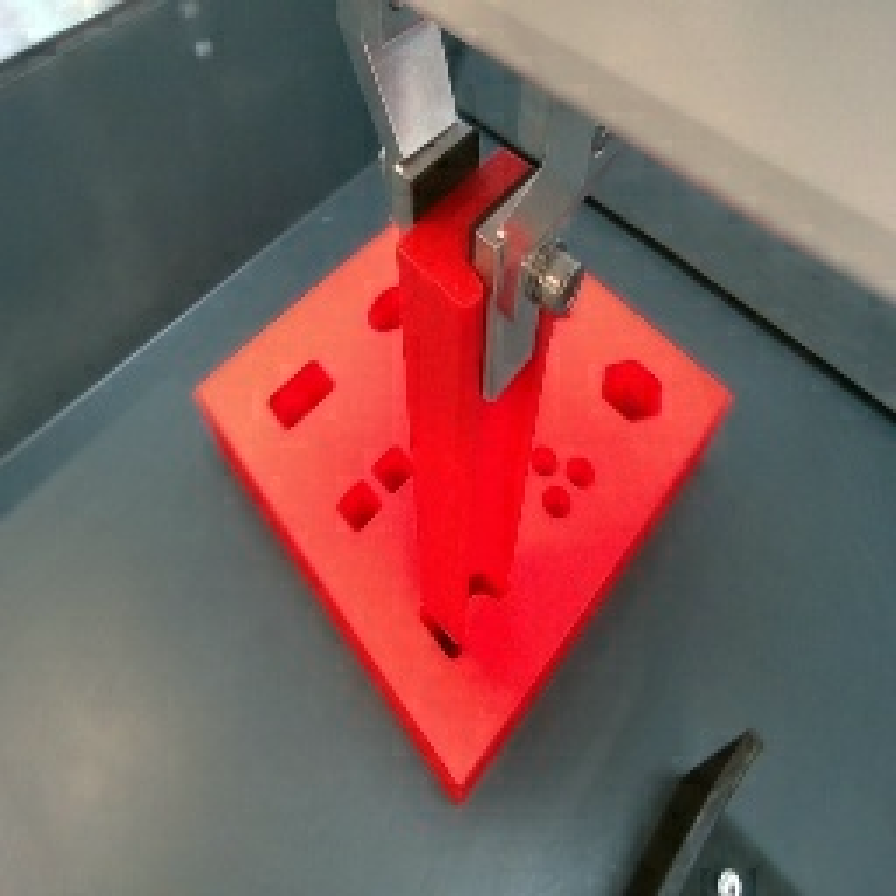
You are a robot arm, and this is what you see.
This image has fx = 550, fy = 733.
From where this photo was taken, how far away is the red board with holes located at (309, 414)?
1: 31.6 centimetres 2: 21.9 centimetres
1
